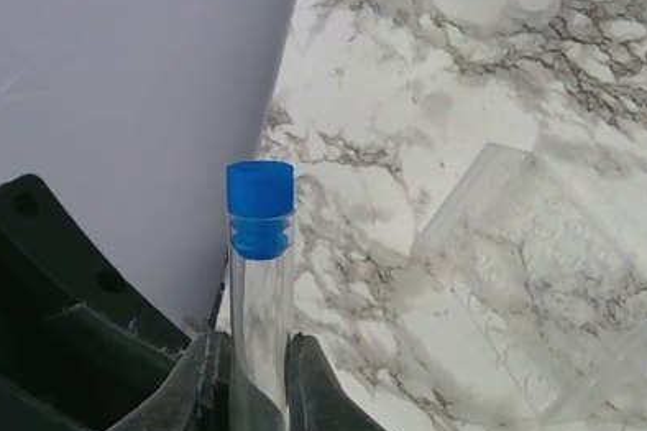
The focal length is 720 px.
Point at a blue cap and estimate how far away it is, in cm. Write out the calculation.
Position in the image: (260, 186)
Edge pixels: (261, 160), (261, 259)
Size in pixels = 259 - 160 = 99 px
Real size: about 1.8 cm
Depth = focal length * real size / size in pixels = 720 * 1.8 / 99 = 13.1 cm
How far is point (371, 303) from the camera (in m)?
0.507
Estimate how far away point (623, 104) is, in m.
0.361
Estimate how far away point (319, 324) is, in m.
0.555
